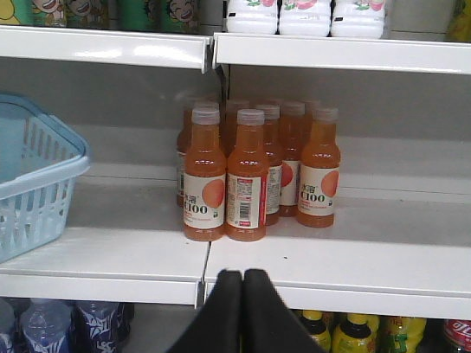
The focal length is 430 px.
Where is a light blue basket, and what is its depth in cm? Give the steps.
Pixel: (26, 159)
Edge pixels: (27, 99), (27, 250)
Size in the image = 250 - 99 = 151 px
Real size ≈ 22.6 cm
Depth = focal length * real size / size in the image = 430 * 22.6 / 151 = 64.4 cm
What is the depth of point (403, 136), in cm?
82.2
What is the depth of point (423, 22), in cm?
75.0
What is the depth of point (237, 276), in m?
0.112
